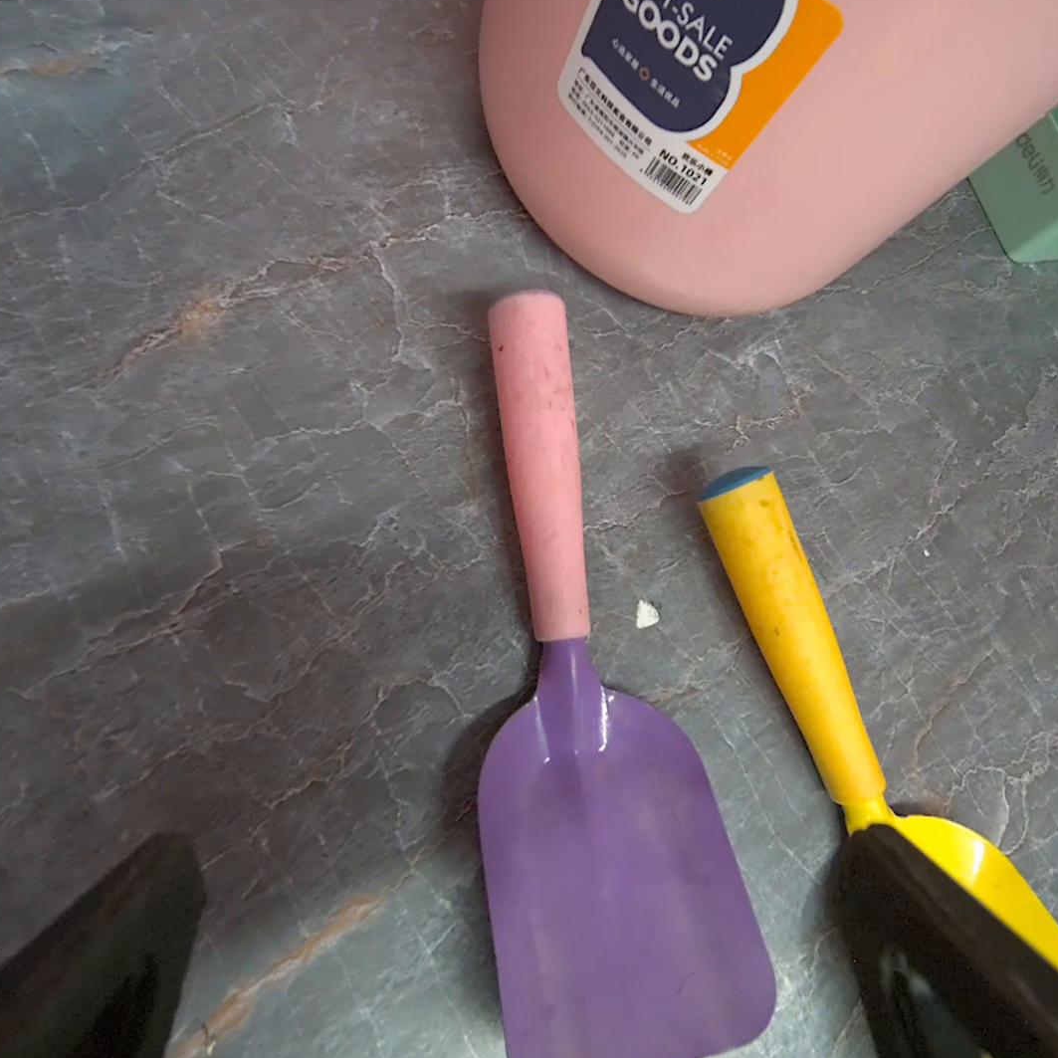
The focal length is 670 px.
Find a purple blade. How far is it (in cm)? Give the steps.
Position in the image: (630, 949)
Endpoints: (485, 876), (730, 845)
Span in the image = √((730 − 485)² + (876 − 845)²) = 247 px
Physical span ≈ 6.9 cm
Depth = focal length × physical span / span in the image = 670 × 6.9 / 247 = 18.7 cm
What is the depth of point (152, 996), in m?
0.084
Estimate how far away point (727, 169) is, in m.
0.185
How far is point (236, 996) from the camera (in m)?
0.161
